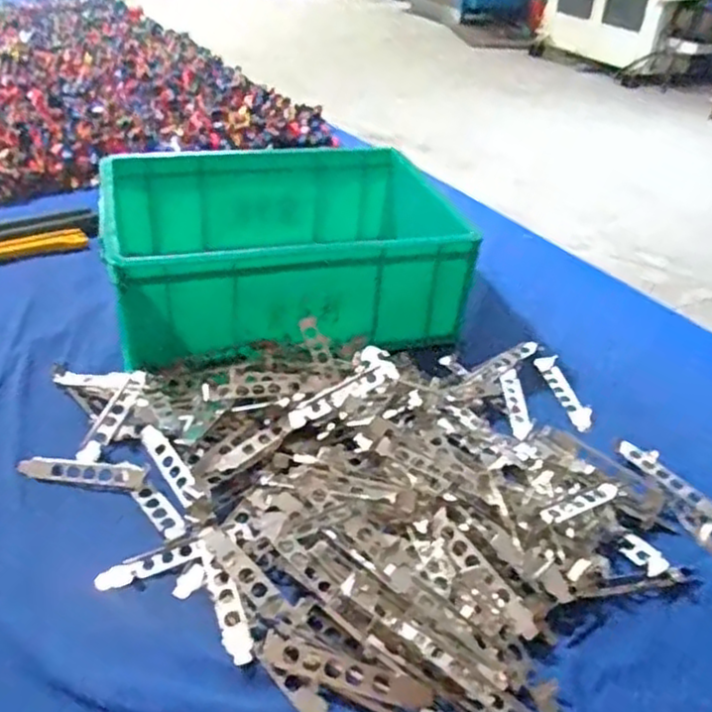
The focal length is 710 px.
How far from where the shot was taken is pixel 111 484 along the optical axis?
0.646 meters

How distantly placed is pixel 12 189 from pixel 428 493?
36.83 inches

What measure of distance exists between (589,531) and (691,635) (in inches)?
4.17

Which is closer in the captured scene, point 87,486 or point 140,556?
point 140,556

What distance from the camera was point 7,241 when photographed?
1.040m

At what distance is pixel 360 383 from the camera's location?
27.42 inches

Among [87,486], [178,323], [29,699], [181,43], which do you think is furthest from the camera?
[181,43]

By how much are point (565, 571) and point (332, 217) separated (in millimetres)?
650

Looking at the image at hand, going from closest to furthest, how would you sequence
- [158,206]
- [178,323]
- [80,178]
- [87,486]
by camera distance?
[87,486], [178,323], [158,206], [80,178]

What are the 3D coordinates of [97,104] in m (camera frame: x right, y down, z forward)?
(-0.568, -0.553, 1.567)

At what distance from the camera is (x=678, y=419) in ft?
2.563

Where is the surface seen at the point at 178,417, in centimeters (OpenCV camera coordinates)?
(-16.6, 5.8, 66.8)

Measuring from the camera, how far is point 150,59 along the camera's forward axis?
195.2cm

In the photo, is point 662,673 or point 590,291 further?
point 590,291

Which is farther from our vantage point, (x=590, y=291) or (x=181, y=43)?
(x=181, y=43)

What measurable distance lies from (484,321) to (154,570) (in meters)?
0.589

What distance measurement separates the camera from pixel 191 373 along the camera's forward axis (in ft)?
2.560

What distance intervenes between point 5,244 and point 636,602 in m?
0.940

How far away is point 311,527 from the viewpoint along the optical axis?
0.576 meters

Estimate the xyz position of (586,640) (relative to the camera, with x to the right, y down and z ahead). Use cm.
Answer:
(17.4, 21.5, 53.9)

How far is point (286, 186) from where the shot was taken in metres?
1.017

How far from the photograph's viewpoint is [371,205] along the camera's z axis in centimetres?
106.6

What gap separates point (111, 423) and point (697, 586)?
0.551 m
